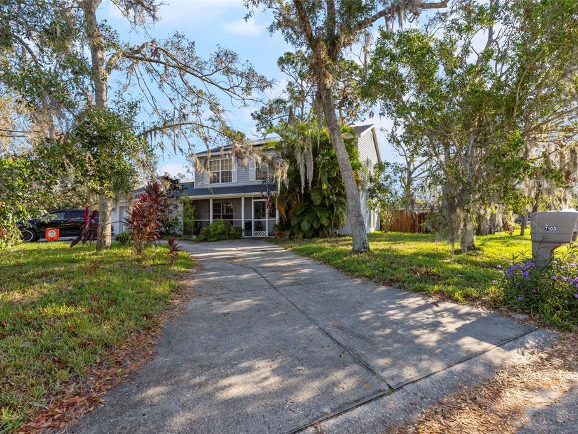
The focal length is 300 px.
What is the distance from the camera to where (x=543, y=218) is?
14.2 ft

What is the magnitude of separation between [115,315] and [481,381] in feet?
13.1

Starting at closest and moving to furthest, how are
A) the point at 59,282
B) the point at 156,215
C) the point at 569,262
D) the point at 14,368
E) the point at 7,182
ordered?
the point at 14,368
the point at 7,182
the point at 569,262
the point at 59,282
the point at 156,215

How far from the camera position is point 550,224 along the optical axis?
4221mm

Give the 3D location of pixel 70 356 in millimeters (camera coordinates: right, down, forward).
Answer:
(-2021, 1294, 2796)

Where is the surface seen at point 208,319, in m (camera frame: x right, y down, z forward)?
(-1.05, 1.34, 3.91)

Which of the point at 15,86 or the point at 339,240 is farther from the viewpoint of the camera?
the point at 339,240

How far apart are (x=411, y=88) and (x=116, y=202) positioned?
854 centimetres

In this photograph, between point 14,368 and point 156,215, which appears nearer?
point 14,368

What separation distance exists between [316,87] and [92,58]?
20.3ft

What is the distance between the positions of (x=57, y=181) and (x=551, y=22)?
10.2m

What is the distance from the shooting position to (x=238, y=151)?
10.3m

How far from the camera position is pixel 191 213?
15900 millimetres

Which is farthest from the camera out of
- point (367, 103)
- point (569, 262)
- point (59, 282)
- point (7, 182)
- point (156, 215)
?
point (367, 103)

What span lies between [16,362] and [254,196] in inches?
561

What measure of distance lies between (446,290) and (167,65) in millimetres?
9964

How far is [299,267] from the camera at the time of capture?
726cm

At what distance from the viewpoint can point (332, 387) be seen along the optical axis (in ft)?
7.77

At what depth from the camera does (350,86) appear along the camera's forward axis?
409 inches

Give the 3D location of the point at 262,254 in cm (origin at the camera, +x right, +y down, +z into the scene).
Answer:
(-81, 119, 938)

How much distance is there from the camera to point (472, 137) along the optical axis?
8.36m

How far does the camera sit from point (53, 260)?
712 centimetres

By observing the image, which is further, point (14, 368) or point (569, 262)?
point (569, 262)
